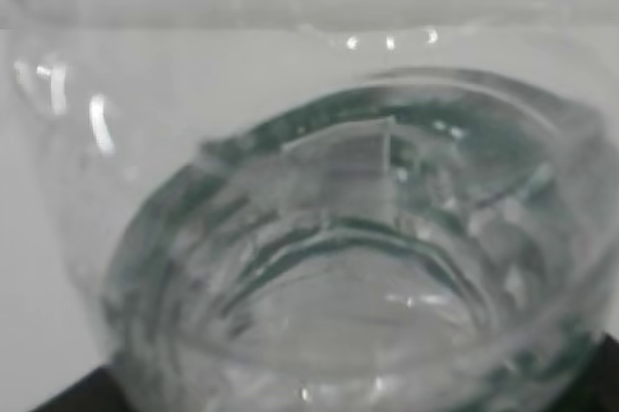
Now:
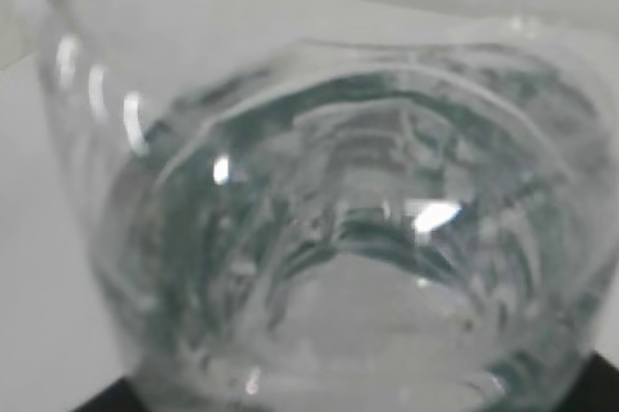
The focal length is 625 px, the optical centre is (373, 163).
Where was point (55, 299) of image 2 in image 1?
out of view
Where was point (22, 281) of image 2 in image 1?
out of view
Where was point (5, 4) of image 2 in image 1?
out of view
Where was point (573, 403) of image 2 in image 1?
on the gripper
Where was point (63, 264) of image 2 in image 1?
out of view
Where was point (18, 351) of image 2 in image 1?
out of view
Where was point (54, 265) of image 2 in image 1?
out of view
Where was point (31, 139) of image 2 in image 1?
out of view
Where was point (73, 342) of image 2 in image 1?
out of view
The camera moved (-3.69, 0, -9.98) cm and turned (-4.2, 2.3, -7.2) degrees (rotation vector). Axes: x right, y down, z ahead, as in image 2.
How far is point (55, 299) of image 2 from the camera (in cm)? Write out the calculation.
Match in image 1: out of view, so can't triangulate
Depth by eye: about 25.0 cm
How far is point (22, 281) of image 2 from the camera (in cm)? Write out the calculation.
Match in image 1: out of view, so can't triangulate
Depth by eye: about 25.9 cm
